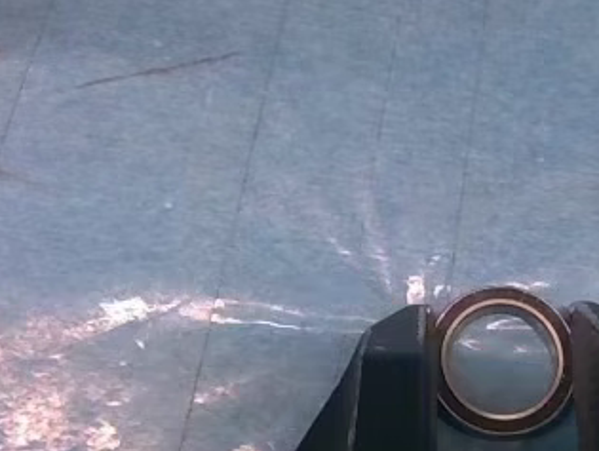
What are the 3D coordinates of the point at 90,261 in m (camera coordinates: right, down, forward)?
(-0.030, 0.005, 0.115)

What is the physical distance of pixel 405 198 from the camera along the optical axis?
11.4 centimetres

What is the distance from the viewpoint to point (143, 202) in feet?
0.384

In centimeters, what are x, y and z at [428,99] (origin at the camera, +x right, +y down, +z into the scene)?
(2.0, -2.0, 11.7)

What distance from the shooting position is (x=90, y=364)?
110 millimetres

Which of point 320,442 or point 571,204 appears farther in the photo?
point 571,204

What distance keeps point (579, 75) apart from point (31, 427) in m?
0.097

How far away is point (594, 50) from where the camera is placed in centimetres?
11.8

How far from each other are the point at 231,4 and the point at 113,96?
0.024 meters

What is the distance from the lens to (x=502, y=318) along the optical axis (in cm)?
10.7

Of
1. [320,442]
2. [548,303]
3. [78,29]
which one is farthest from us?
[78,29]

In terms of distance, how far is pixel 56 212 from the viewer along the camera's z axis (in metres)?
0.118

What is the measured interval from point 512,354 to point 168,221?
2.13 inches

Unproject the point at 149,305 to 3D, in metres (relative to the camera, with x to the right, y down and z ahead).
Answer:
(-0.021, 0.011, 0.112)

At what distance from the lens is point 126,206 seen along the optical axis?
11.7cm

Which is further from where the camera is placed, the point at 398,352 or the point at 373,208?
the point at 373,208

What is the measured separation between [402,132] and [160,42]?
0.042 metres

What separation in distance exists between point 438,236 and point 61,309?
0.055m

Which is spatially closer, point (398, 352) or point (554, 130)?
point (398, 352)

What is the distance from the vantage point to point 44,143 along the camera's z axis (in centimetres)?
12.3

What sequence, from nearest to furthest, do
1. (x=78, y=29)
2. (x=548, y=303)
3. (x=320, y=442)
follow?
(x=320, y=442)
(x=548, y=303)
(x=78, y=29)

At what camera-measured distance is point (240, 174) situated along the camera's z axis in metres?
0.117

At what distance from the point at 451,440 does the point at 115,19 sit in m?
0.085
